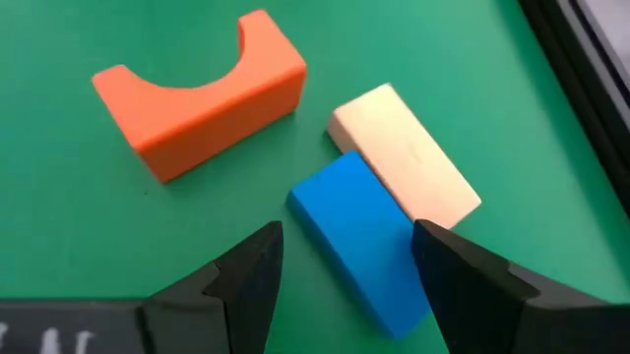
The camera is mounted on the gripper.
Longest visible extent of the tan block at pixel (404, 152)? Give it in centimetres.

5.9 cm

The blue block at pixel (359, 241) — depth? Give it in centimetres.

10.6 cm

